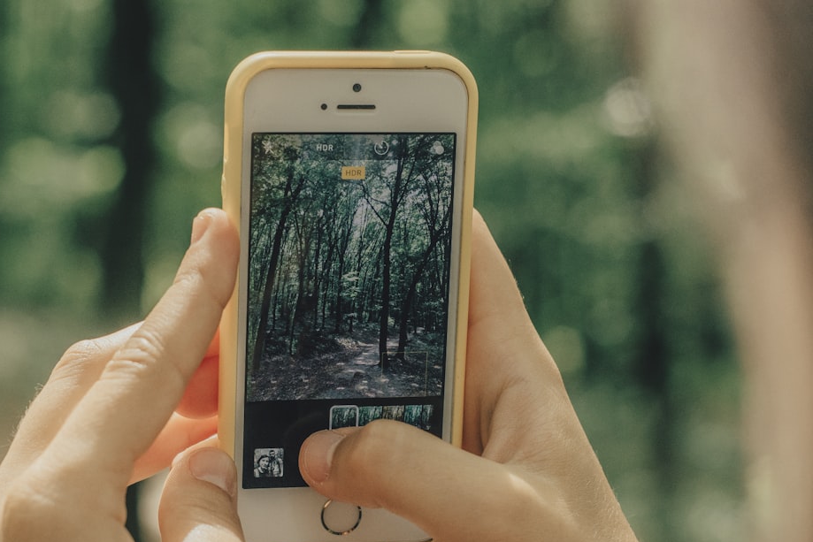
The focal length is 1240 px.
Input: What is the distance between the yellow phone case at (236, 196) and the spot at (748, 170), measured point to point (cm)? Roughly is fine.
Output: 24
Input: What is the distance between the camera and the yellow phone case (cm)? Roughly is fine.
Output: 30
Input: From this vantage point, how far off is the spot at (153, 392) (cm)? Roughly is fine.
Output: 26
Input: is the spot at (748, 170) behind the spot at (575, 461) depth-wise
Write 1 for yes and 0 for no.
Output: 1
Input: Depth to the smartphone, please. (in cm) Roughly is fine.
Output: 31
